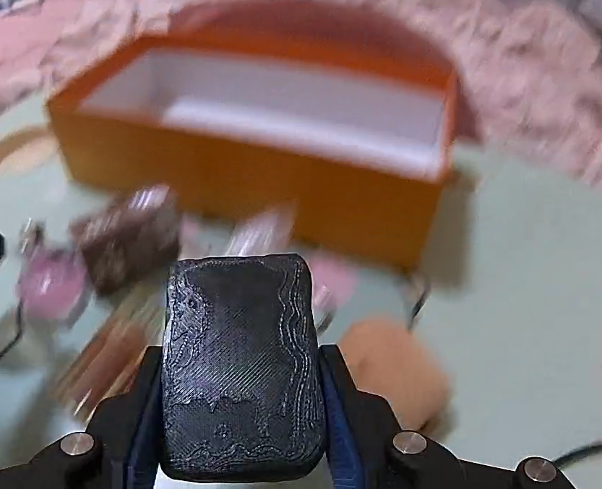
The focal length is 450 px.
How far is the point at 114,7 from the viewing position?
2.191 feet

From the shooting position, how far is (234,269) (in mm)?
119

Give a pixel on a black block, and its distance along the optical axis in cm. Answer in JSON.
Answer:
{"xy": [242, 366], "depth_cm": 10.3}

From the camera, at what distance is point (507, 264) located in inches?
9.68

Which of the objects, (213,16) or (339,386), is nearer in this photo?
(339,386)

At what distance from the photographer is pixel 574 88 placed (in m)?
0.621

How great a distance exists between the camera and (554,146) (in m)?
0.495

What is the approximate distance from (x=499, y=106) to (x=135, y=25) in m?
0.571

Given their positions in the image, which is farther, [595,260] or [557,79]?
[557,79]

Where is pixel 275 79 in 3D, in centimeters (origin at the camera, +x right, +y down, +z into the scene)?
(-1.6, -12.0, 31.1)

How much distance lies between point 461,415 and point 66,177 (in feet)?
0.911

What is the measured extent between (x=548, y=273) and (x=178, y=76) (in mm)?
302

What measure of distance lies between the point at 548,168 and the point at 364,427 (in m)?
0.317

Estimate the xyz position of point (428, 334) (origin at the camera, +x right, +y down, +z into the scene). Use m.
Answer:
(0.063, 0.043, 0.211)

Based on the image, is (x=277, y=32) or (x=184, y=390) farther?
(x=277, y=32)

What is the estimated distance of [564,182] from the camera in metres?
0.309

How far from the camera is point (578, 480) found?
0.156 meters

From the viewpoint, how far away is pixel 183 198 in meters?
0.248
